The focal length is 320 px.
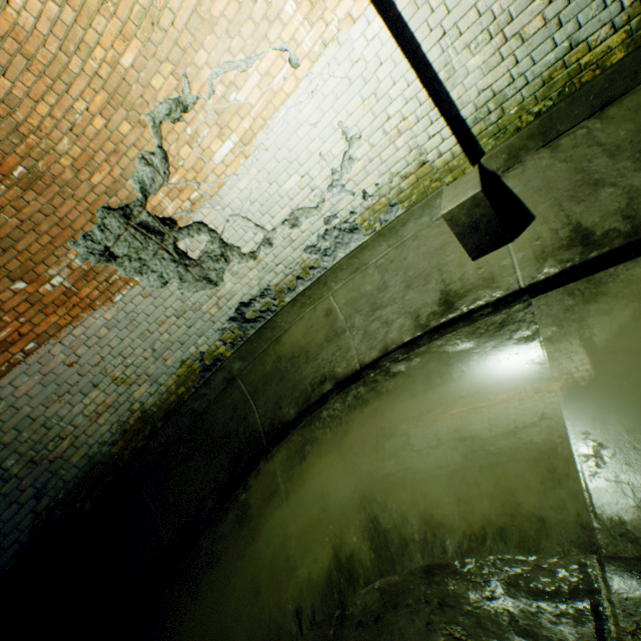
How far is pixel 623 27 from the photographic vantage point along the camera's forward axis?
2.34 metres

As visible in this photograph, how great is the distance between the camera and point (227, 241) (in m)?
4.04

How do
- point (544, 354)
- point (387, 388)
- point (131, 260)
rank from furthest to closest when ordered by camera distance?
point (131, 260) > point (387, 388) > point (544, 354)

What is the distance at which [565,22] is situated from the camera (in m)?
2.41

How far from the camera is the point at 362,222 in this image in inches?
149

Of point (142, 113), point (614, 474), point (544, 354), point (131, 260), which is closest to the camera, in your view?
point (614, 474)

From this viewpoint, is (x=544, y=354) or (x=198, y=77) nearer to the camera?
(x=544, y=354)

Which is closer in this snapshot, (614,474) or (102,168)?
(614,474)

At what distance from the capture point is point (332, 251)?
13.2ft

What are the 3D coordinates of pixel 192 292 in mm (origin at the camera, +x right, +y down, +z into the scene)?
(-1676, -362, 4207)

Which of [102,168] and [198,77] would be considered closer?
[198,77]

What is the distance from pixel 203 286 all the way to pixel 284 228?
4.34ft

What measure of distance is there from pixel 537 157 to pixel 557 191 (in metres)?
0.44

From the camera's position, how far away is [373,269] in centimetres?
378

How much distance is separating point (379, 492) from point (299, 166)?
324 cm

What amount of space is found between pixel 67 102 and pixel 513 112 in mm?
4224

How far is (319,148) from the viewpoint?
11.2ft

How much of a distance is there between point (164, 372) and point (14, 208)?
2.38 metres

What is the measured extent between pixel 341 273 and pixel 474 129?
1.98 metres

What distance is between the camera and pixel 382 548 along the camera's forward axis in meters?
1.71

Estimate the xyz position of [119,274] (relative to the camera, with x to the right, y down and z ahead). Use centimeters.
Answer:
(-248, -56, 396)

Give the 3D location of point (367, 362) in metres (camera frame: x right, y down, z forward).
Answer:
(0.43, 0.39, 2.98)

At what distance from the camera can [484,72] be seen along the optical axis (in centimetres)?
272
